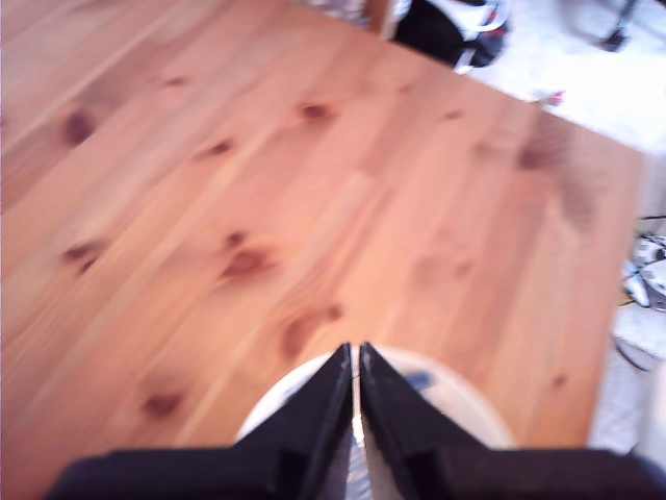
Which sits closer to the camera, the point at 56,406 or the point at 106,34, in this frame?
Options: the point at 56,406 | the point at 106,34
the point at 56,406

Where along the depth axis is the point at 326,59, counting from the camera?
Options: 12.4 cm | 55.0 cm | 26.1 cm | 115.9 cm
55.0 cm

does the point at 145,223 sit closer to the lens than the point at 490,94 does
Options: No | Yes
Yes

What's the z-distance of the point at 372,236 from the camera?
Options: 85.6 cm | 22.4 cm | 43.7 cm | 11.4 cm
43.7 cm

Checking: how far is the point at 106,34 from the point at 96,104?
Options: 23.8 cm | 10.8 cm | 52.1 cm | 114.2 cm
10.8 cm

